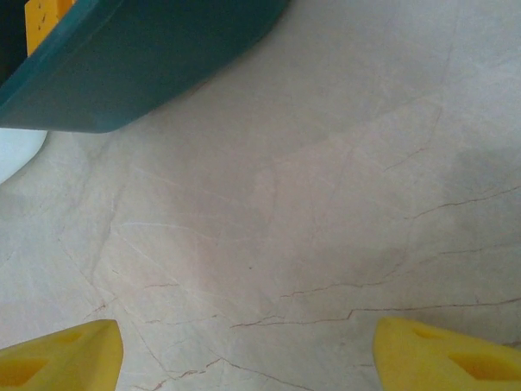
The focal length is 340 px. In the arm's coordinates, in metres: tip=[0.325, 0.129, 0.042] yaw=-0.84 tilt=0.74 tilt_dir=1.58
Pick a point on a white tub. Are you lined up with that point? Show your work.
White tub: at (0, 160)
Where the gripper would land, going straight down: (297, 308)
Gap right in the image ≈ -0.175 m
Gap up in the image ≈ 0.066 m
Image right, in the arm's axes = (cos(yaw), sin(yaw)) = (cos(-0.84), sin(-0.84)) = (0.667, -0.745)
Image up, in the arm's axes = (-sin(yaw), cos(yaw)) = (0.745, 0.667)
Move = gap right * image right + gap up * image up = -0.175 * (0.667, -0.745) + 0.066 * (0.745, 0.667) = (-0.068, 0.174) m
New position = tip + move = (0.325, 0.129) + (-0.068, 0.174) = (0.257, 0.303) m
Length of the move = sqrt((-0.068)^2 + 0.174^2) = 0.187 m
Lined up (within 0.02 m)? 0.187 >= 0.02, so no
